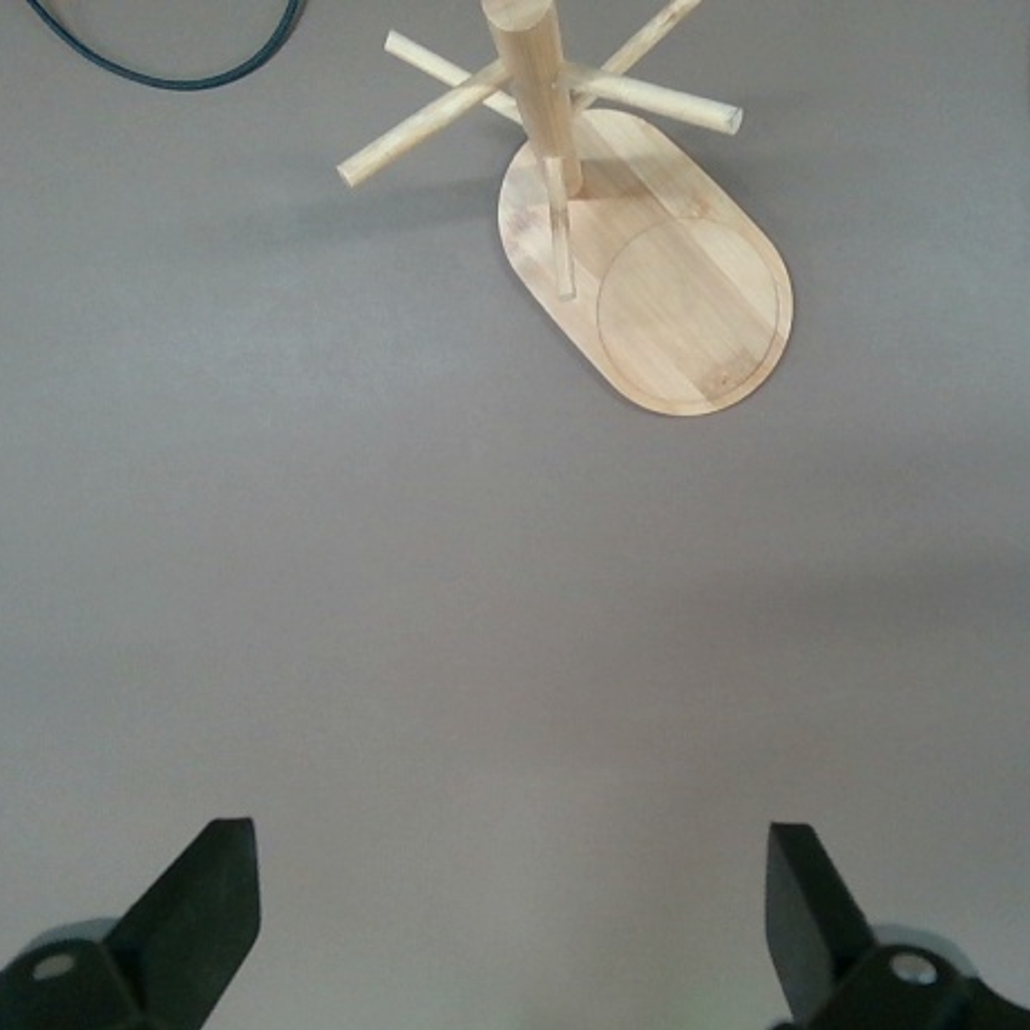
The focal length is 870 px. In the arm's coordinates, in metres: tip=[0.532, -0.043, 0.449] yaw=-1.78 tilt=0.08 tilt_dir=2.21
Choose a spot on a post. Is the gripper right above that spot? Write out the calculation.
Post: at (526, 54)
Going straight down, the gripper lands at: (584, 539)
Gap right in the picture ≈ -0.008 m
Gap up in the picture ≈ 0.214 m
Picture right, in the arm's axes = (cos(yaw), sin(yaw)) = (cos(-1.78), sin(-1.78)) = (-0.208, -0.978)
Picture up, in the arm's axes = (-sin(yaw), cos(yaw)) = (0.978, -0.208)
Move = gap right * picture right + gap up * picture up = -0.008 * (-0.208, -0.978) + 0.214 * (0.978, -0.208) = (0.211, -0.037) m
Goal = tip + move = (0.532, -0.043) + (0.211, -0.037) = (0.743, -0.080) m
Length of the move = sqrt(0.211^2 + (-0.037)^2) = 0.214 m
Lined up (within 0.02 m)? 0.214 >= 0.02, so no
